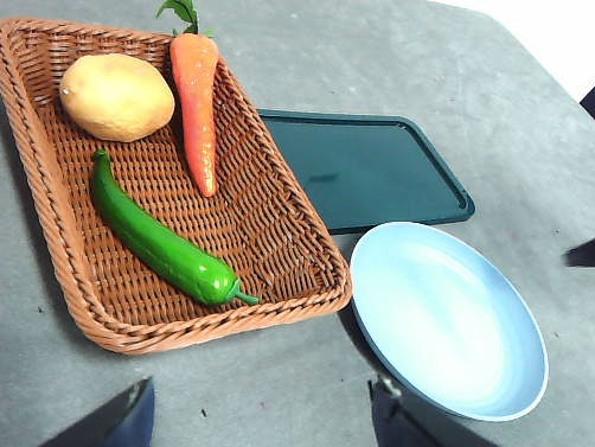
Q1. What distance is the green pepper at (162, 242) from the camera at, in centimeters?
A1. 35.7 cm

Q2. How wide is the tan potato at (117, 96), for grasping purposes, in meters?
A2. 0.083 m

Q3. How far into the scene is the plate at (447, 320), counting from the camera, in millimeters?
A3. 490 mm

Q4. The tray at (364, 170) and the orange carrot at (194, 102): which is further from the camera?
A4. the tray

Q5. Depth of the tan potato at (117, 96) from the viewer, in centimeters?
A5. 39.3 cm

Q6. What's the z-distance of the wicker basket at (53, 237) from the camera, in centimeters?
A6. 31.2 cm

